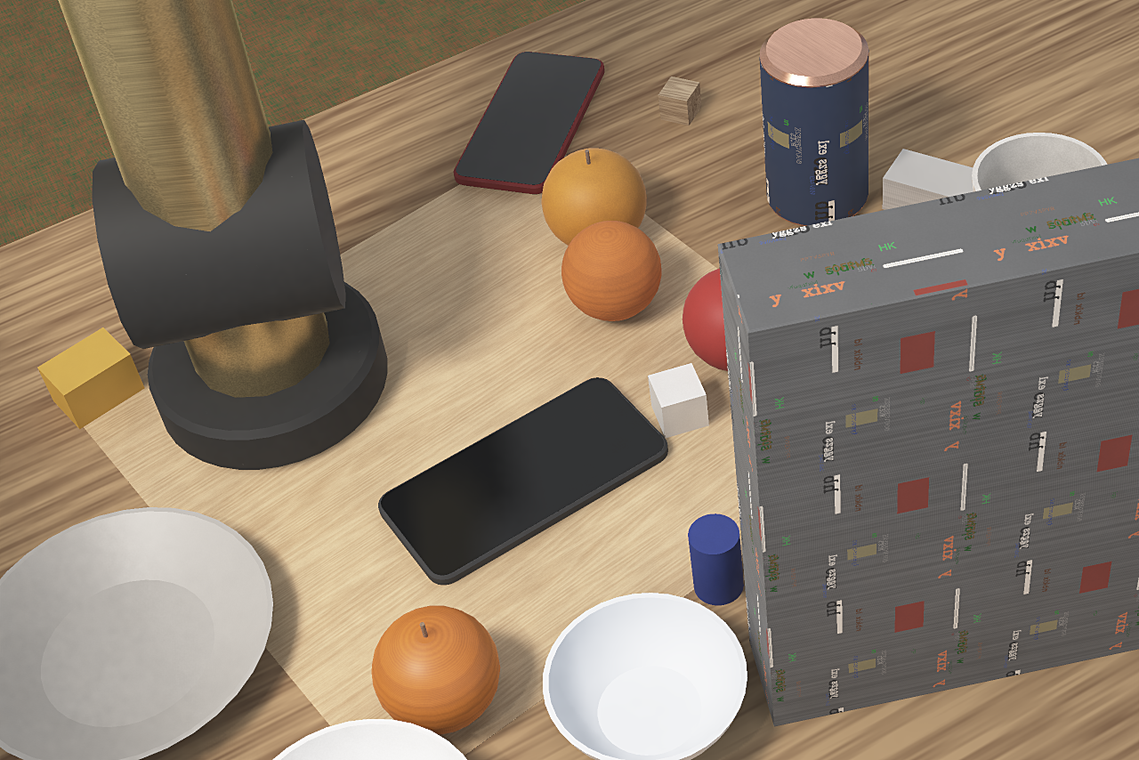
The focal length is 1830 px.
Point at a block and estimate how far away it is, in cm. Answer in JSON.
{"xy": [680, 101], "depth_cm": 125.2}
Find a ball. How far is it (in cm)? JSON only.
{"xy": [611, 270], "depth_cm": 109.8}
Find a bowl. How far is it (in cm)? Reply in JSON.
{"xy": [644, 679], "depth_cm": 95.5}
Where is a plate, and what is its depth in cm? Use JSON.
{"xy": [127, 634], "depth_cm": 101.5}
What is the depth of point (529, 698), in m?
0.960
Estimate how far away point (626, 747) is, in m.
0.929
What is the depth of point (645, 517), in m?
1.034
